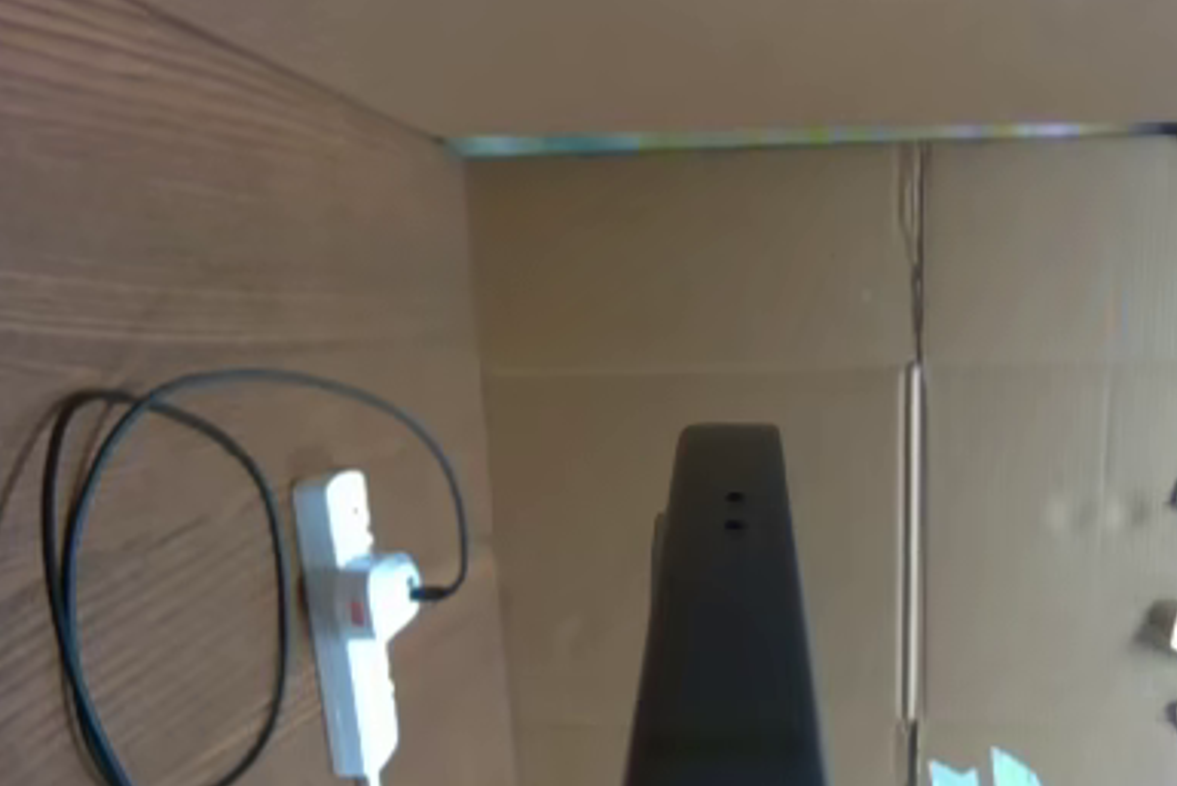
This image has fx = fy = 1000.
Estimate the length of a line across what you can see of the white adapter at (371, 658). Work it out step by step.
Real size ≈ 20.6 cm
Opposite edges: (346, 471), (385, 759)
Size in the image = √((385 - 346)² + (759 - 471)²) = 291 px
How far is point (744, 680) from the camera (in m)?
0.10
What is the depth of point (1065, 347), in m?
0.97
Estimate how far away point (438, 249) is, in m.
0.90
